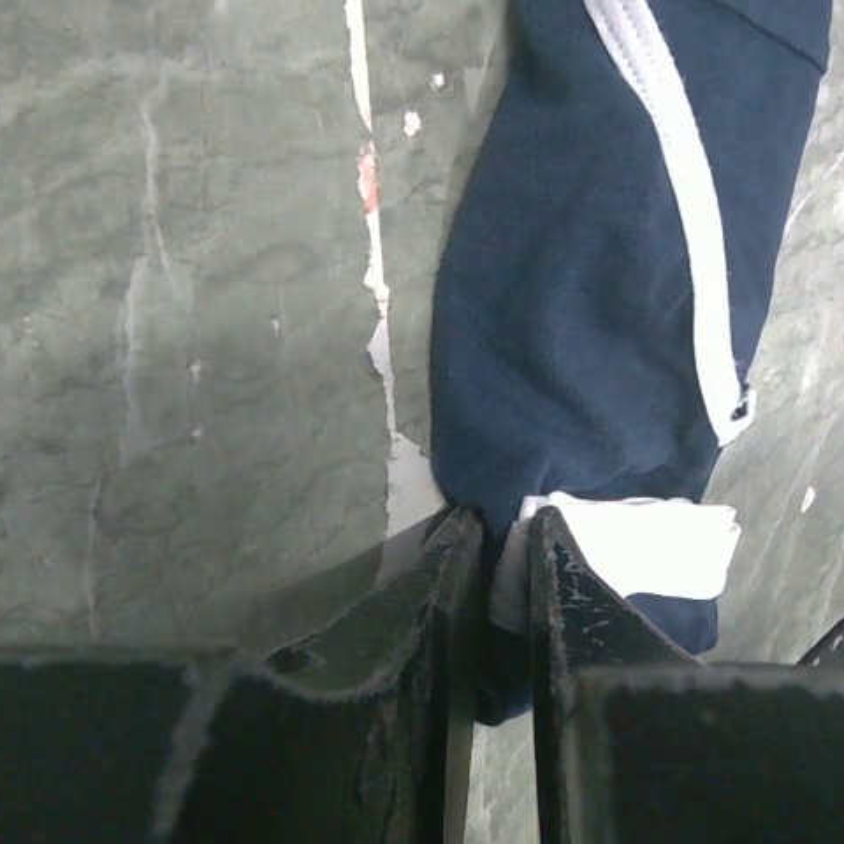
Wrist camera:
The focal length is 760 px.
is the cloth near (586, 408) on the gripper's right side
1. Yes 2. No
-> 1
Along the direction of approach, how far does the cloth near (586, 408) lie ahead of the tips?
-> 1.8 cm.
